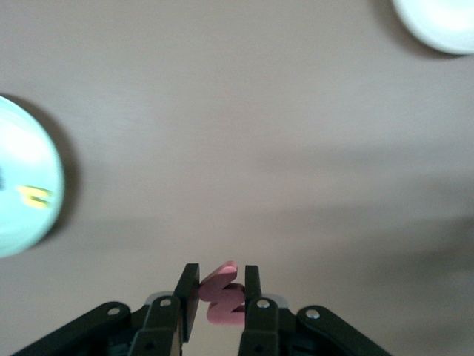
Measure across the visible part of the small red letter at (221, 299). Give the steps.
Real span ≈ 3.3 cm
Edges: (221, 265), (221, 324)
Span in the image = 324 - 265 = 59 px
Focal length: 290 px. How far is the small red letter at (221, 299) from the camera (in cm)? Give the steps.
Depth = focal length · real span / span in the image = 290 · 3.3 / 59 = 16.2 cm
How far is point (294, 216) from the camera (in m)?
0.377
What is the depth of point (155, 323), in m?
0.106
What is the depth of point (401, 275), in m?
0.396
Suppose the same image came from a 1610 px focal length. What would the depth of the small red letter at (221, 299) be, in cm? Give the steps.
Depth = focal length · real span / span in the image = 1610 · 3.3 / 59 = 90.1 cm
